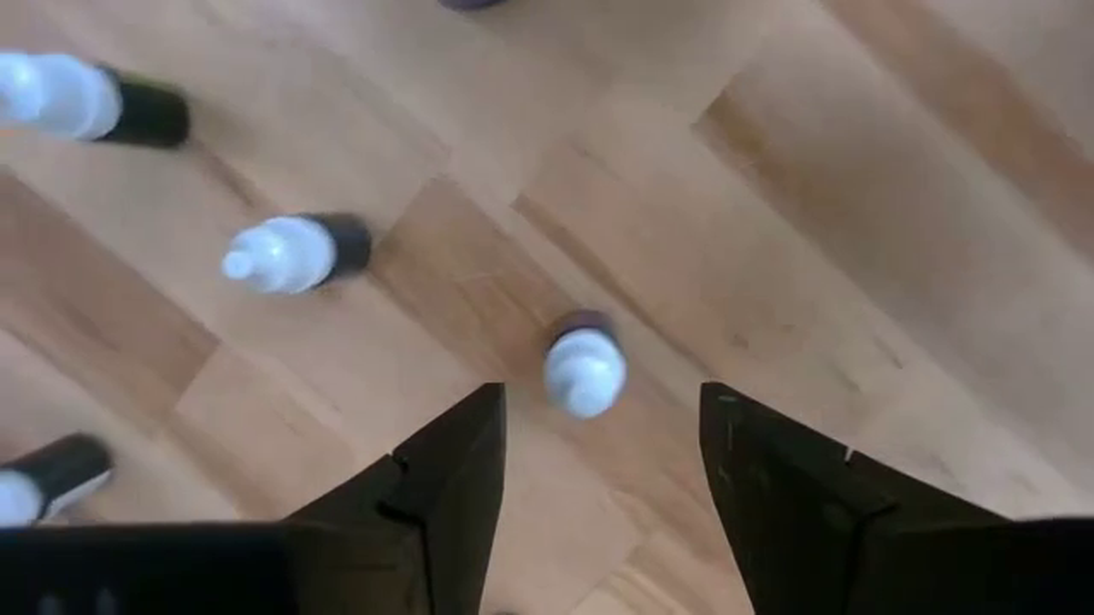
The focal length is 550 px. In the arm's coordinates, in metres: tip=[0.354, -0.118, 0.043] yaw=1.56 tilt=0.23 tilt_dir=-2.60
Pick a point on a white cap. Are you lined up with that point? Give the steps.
White cap: pixel (587, 364)
Going straight down, the gripper lands at: (610, 396)
Gap right in the picture ≈ -0.004 m
Gap up in the picture ≈ 0.006 m
Picture right, in the arm's axes = (cos(yaw), sin(yaw)) = (cos(1.56), sin(1.56)) = (0.011, 1.000)
Picture up, in the arm's axes = (-sin(yaw), cos(yaw)) = (-1.000, 0.011)
Move = gap right · picture right + gap up · picture up = -0.004 · (0.011, 1.000) + 0.006 · (-1.000, 0.011) = (-0.006, -0.004) m
Target = tip + move = (0.354, -0.118) + (-0.006, -0.004) = (0.348, -0.122) m
Length of the move = √((-0.006)² + (-0.004)²) = 0.007 m
Lined up (within 0.02 m)? 0.007 < 0.02, so yes
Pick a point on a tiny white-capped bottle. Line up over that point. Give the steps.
Tiny white-capped bottle: pixel (58, 472)
Going straight down, the gripper lands at: (610, 396)
Gap right in the picture ≈ -0.160 m
Gap up in the picture ≈ -0.037 m
Picture right, in the arm's axes = (cos(yaw), sin(yaw)) = (cos(1.56), sin(1.56)) = (0.011, 1.000)
Picture up, in the arm's axes = (-sin(yaw), cos(yaw)) = (-1.000, 0.011)
Move = gap right · picture right + gap up · picture up = -0.160 · (0.011, 1.000) + (-0.037) · (-1.000, 0.011) = (0.035, -0.160) m
Target = tip + move = (0.354, -0.118) + (0.035, -0.160) = (0.389, -0.278) m
Length of the move = √(0.035² + (-0.160)²) = 0.164 m
Lined up to begin with (within 0.02 m)? 0.164 ≥ 0.02, so no
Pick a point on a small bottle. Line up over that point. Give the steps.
Small bottle: pixel (74, 99)
Going straight down, the gripper lands at: (610, 396)
Gap right in the picture ≈ -0.118 m
Gap up in the picture ≈ 0.062 m
Picture right, in the arm's axes = (cos(yaw), sin(yaw)) = (cos(1.56), sin(1.56)) = (0.011, 1.000)
Picture up, in the arm's axes = (-sin(yaw), cos(yaw)) = (-1.000, 0.011)
Move = gap right · picture right + gap up · picture up = -0.118 · (0.011, 1.000) + 0.062 · (-1.000, 0.011) = (-0.063, -0.117) m
Target = tip + move = (0.354, -0.118) + (-0.063, -0.117) = (0.291, -0.235) m
Length of the move = √((-0.063)² + (-0.117)²) = 0.133 m
Lined up to begin with (within 0.02 m)? 0.133 ≥ 0.02, so no
